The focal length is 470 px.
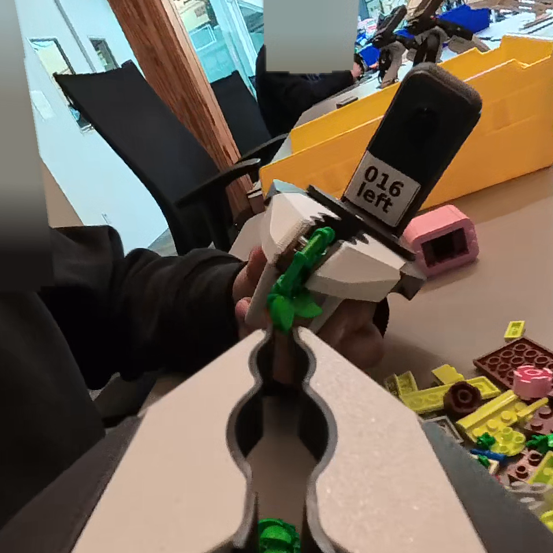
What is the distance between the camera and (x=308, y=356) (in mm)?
115

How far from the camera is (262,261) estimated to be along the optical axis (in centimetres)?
26.7

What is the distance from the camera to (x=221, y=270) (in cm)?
37.2

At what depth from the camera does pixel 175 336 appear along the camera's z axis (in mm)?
384

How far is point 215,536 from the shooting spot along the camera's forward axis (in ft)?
0.209

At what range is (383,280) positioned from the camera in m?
0.189

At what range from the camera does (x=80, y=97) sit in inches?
49.38

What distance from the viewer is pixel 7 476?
0.818 feet

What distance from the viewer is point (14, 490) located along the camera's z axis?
0.247 meters
